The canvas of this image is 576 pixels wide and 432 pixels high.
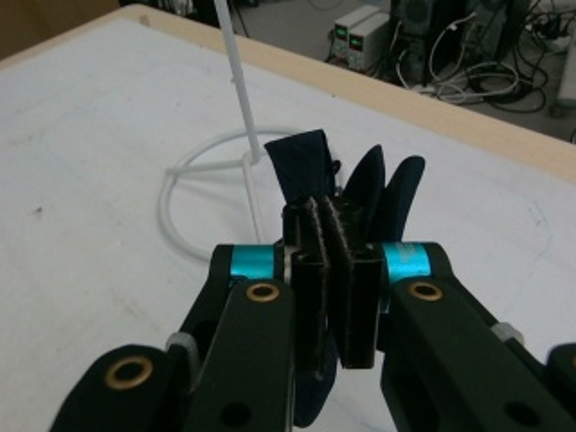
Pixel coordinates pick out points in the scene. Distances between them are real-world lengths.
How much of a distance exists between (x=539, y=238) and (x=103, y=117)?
14.81 inches

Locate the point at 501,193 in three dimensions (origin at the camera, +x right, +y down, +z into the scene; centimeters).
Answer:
(13.9, -1.5, 25.7)

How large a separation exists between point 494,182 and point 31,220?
0.335m

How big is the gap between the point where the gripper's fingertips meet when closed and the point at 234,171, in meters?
0.198

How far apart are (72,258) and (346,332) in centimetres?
23.9

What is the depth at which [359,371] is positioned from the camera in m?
0.192

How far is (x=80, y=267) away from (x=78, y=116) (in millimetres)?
202

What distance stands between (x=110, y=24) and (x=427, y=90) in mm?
1200

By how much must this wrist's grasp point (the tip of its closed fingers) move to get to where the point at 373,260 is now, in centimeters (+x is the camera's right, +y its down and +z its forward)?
(1.1, 0.2, -3.4)

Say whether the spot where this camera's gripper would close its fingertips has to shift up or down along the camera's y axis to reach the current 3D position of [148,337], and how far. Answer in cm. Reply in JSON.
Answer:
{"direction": "down", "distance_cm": 6.1}

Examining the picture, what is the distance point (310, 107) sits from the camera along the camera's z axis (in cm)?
34.6

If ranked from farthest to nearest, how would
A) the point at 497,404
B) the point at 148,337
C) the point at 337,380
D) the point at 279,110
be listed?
1. the point at 279,110
2. the point at 148,337
3. the point at 337,380
4. the point at 497,404

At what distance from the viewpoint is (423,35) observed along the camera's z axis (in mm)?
1390

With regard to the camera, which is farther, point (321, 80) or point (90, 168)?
point (321, 80)

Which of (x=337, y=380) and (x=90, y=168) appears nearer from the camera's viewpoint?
(x=337, y=380)

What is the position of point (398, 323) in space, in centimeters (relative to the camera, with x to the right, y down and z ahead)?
(1.9, 1.9, 6.9)

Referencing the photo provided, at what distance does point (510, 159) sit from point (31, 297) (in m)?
0.344

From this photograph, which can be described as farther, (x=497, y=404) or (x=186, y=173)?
(x=186, y=173)

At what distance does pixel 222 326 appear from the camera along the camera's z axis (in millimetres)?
61

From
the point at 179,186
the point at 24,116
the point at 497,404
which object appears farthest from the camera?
the point at 24,116

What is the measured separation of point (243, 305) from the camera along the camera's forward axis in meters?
0.066

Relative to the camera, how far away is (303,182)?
4.31 inches

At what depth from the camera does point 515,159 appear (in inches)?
11.51

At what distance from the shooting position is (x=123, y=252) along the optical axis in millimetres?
258

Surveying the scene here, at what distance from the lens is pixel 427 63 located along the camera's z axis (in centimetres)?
145.5

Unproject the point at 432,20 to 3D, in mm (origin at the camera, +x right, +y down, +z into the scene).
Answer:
(498, -672, 1350)

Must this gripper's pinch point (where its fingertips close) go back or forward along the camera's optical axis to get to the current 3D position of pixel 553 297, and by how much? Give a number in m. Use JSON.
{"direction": "forward", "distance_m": 0.093}
